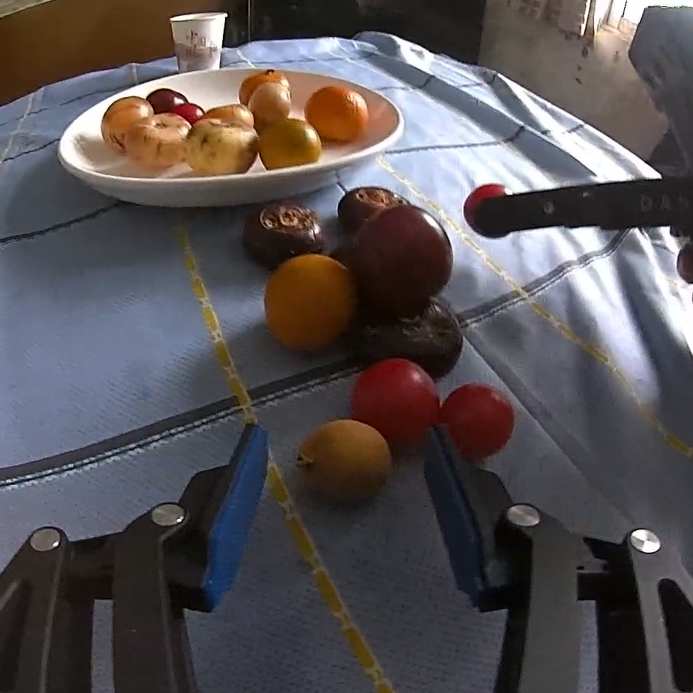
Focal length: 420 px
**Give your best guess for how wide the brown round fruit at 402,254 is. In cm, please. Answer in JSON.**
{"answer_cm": 3.8}

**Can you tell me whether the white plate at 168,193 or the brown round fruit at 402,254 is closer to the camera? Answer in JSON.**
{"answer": "brown round fruit"}

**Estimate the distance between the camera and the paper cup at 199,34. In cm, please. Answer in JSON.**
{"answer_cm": 39.4}

